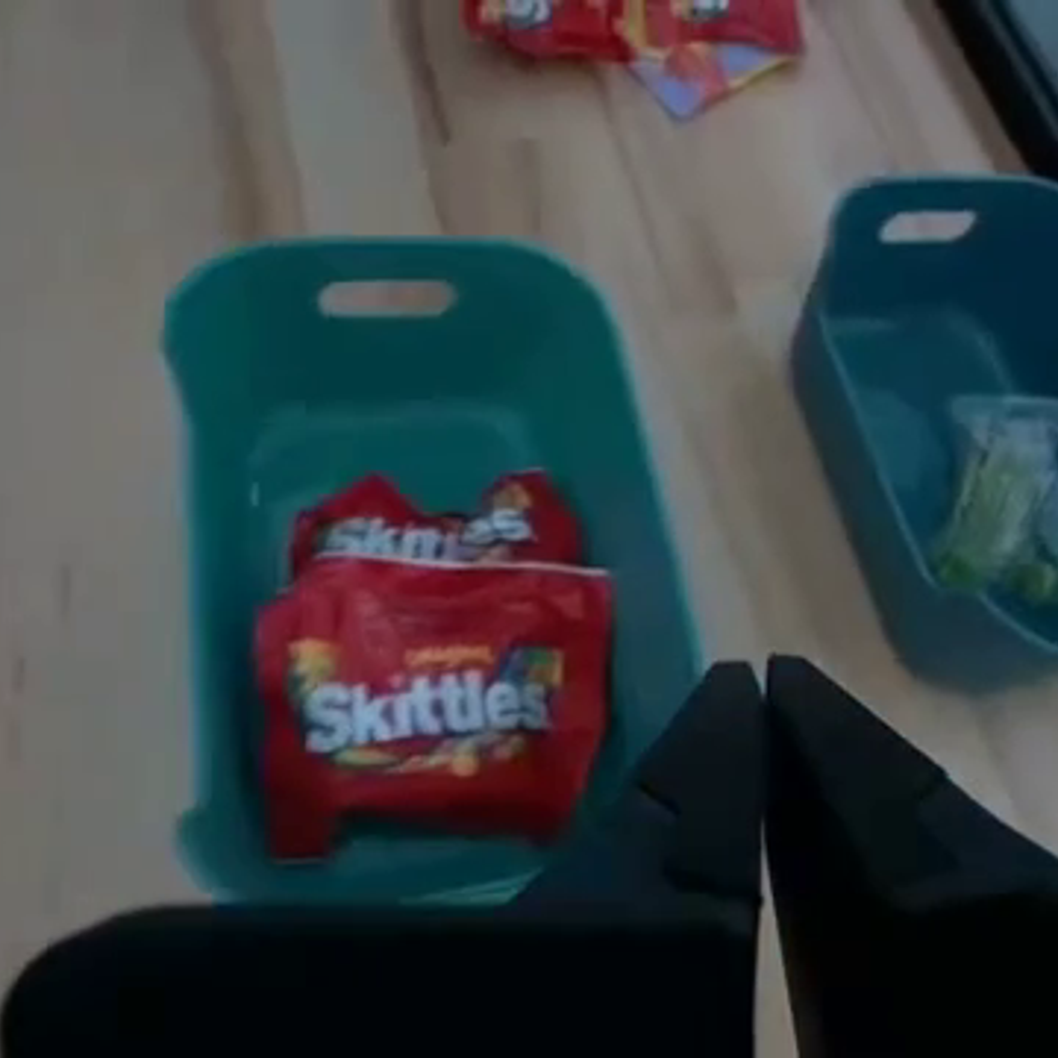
[request] Tell me how far into the scene the red pack seen at 430,659 sits, measured from the camera. [centimetres] Reply in plain English.
[reply] 21.7 cm, roughly.
[request] Across, is the red pack seen at 430,659 bigger than 13 cm?
[reply] No.
